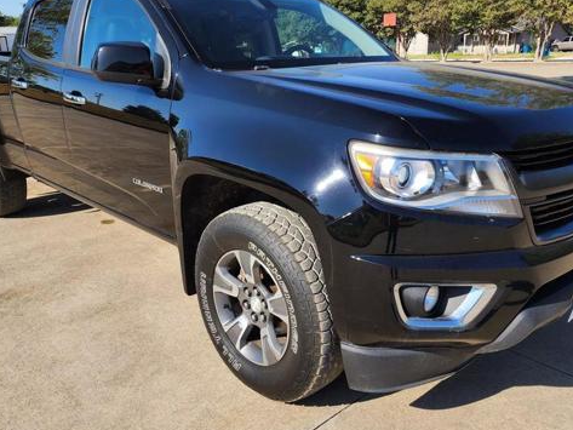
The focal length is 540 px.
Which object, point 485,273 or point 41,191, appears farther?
point 41,191

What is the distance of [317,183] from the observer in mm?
1819

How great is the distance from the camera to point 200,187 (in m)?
2.47

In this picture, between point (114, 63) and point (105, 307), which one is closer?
point (114, 63)

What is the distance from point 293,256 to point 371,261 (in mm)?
317

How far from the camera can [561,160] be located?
1.96m

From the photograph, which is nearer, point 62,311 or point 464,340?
point 464,340

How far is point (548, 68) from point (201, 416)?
30.0m

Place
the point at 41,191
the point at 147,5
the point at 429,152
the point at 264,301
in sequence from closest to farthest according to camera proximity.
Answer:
the point at 429,152 < the point at 264,301 < the point at 147,5 < the point at 41,191

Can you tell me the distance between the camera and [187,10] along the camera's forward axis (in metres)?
2.74

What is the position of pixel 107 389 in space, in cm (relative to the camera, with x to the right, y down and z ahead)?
(-80, 78, 241)

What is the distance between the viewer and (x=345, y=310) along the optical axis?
183 centimetres

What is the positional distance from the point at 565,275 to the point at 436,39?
174 feet

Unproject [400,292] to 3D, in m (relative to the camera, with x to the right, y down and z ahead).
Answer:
(0.37, 0.25, 1.75)

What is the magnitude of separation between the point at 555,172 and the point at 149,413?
6.04 feet

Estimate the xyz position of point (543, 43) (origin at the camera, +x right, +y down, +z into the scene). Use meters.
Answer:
(19.79, -13.26, 41.22)

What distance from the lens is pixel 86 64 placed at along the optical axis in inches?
124

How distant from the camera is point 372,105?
1.84m

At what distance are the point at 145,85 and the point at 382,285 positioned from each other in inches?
62.0

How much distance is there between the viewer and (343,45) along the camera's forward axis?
130 inches

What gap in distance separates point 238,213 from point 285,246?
1.03 feet

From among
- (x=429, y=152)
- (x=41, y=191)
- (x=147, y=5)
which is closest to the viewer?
(x=429, y=152)

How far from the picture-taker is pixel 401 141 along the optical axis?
1.69 meters
